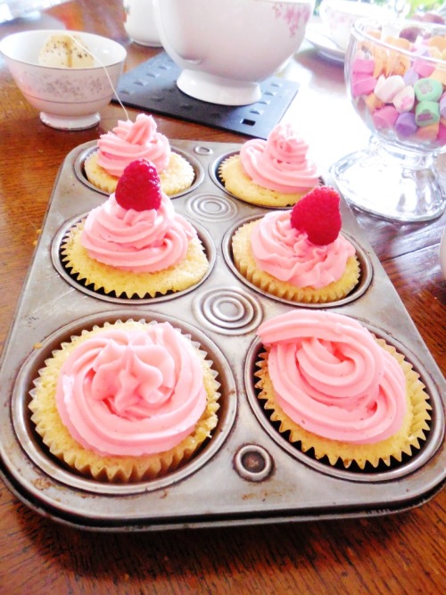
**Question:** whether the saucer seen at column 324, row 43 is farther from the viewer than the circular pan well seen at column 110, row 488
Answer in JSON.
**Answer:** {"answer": true}

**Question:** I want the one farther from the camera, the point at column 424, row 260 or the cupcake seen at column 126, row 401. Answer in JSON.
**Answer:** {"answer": "point at column 424, row 260"}

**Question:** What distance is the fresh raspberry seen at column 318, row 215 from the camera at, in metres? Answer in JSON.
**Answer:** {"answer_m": 0.30}

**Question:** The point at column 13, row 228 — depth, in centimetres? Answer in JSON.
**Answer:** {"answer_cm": 31}

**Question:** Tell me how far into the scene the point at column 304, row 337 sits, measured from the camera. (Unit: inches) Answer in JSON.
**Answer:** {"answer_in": 10}

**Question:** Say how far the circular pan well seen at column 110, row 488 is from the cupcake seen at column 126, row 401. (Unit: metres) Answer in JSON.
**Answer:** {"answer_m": 0.03}

